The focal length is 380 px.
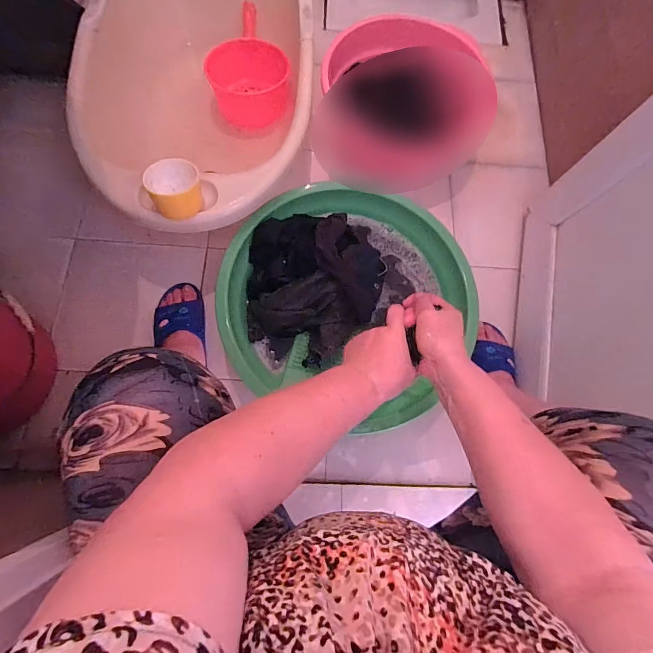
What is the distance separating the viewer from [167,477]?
266mm

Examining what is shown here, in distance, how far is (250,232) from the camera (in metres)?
0.73

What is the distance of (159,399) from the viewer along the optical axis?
332 mm

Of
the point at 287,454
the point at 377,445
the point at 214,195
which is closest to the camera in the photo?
the point at 287,454

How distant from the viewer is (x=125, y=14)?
2.501ft

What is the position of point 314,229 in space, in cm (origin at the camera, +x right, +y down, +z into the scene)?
(-2.3, -18.1, 68.3)

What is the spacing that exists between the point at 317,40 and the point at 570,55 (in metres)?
0.69

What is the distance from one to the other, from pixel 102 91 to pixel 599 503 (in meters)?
1.00

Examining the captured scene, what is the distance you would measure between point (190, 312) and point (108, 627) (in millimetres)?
667

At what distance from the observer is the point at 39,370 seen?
2.189 ft

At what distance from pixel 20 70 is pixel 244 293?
2.695 ft

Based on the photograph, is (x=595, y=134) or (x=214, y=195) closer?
(x=214, y=195)

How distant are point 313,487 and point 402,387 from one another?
1.335ft

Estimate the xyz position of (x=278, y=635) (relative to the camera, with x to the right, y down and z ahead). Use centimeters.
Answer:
(-2.7, 16.7, 21.6)

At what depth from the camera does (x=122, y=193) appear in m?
0.64

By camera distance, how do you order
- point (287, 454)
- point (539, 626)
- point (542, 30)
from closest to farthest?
point (539, 626) < point (287, 454) < point (542, 30)

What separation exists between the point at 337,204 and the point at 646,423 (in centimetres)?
60.1

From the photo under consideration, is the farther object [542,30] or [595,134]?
[542,30]

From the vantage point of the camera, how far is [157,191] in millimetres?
619

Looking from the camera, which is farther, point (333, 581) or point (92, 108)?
point (92, 108)

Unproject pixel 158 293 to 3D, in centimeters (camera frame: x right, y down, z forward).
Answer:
(-38.1, -7.7, 83.2)

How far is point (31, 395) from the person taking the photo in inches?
25.79

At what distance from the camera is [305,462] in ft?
1.15
